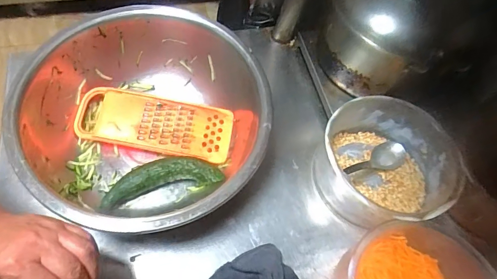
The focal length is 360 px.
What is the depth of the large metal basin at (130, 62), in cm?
51.3
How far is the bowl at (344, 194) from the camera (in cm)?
50.5
